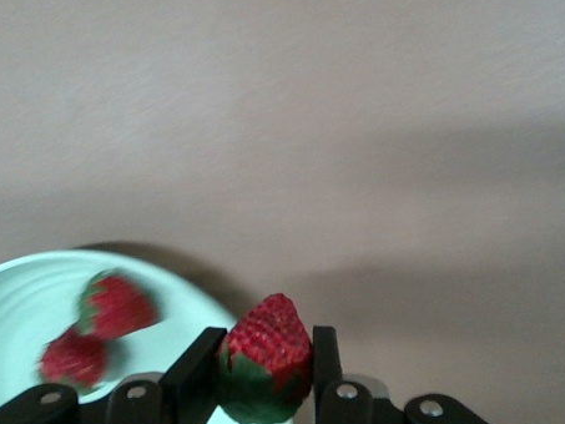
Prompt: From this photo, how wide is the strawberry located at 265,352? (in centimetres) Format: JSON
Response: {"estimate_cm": 2.8}

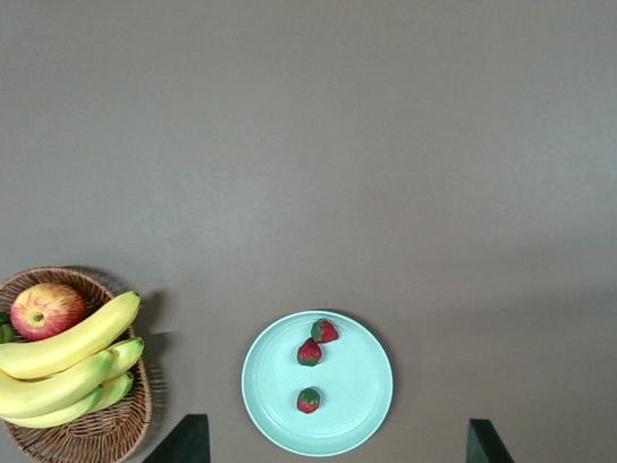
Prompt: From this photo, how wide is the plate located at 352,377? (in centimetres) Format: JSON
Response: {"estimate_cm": 19.9}

